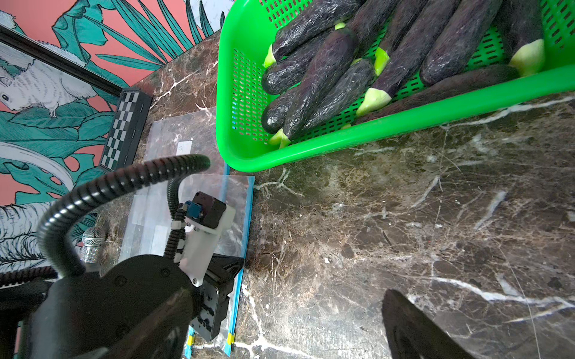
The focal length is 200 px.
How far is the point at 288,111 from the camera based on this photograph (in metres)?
0.276

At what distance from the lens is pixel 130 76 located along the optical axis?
701 mm

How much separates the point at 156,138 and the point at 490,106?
0.641 m

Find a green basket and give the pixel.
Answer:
[405,124]

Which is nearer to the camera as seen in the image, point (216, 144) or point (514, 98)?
point (514, 98)

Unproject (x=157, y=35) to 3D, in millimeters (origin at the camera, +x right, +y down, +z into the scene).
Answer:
(-346, -380, 548)

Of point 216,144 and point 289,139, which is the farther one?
point 216,144

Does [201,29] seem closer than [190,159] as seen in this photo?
No

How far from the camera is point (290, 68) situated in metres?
0.305

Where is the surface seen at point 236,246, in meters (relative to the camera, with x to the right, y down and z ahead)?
(-0.083, 0.100, 0.348)

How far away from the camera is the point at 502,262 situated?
0.619 ft

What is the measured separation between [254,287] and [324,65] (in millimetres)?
309

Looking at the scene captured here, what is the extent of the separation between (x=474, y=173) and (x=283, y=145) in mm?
219

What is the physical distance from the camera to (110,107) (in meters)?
0.753

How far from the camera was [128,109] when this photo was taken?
23.20 inches

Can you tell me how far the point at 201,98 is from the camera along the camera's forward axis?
1.568 ft

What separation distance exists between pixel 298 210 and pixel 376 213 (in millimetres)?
107

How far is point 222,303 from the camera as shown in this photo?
0.225 metres
